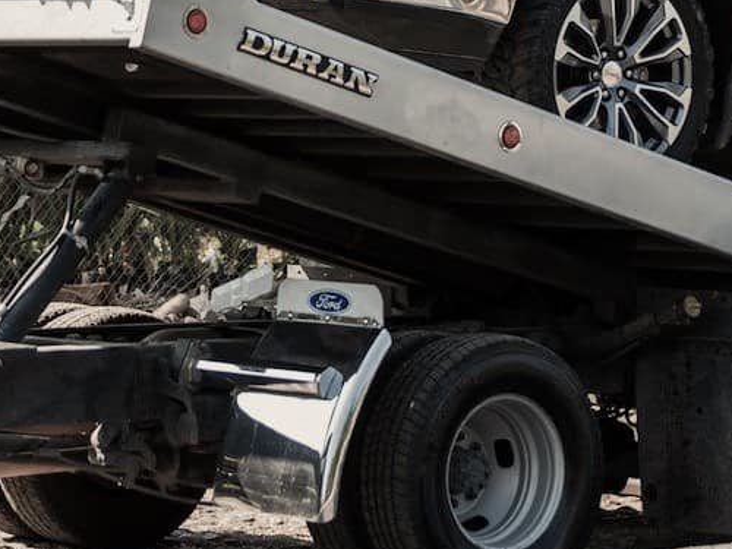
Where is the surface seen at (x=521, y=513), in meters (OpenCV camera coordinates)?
(0.45, 0.69, 6.67)

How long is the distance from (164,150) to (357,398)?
95 centimetres

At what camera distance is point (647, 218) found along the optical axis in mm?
6595

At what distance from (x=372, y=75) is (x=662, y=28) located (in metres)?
1.25

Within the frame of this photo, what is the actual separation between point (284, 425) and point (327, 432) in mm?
136

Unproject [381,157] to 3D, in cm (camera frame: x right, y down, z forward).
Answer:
(4, -33, 652)

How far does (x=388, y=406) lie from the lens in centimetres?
631

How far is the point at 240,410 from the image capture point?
246 inches

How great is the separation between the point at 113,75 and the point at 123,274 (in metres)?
7.12

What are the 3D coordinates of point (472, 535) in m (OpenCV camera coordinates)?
(0.31, 0.75, 6.58)

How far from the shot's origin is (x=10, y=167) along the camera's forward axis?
6668 millimetres

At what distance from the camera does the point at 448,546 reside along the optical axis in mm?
6278

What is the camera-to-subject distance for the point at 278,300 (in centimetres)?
630

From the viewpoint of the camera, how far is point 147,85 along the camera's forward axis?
243 inches

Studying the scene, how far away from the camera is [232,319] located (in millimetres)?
6912

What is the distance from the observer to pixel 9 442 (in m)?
6.03

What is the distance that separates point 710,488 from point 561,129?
1.53 meters
